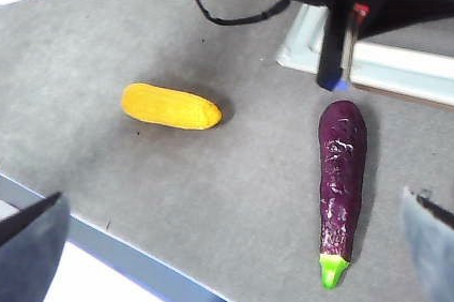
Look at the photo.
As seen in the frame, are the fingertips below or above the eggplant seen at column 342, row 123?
Below.
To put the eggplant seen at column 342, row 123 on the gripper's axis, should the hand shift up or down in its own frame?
Down.
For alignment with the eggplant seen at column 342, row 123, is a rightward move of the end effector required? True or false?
true
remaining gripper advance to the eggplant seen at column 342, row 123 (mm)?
294 millimeters.
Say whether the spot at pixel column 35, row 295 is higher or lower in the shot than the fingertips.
Lower.
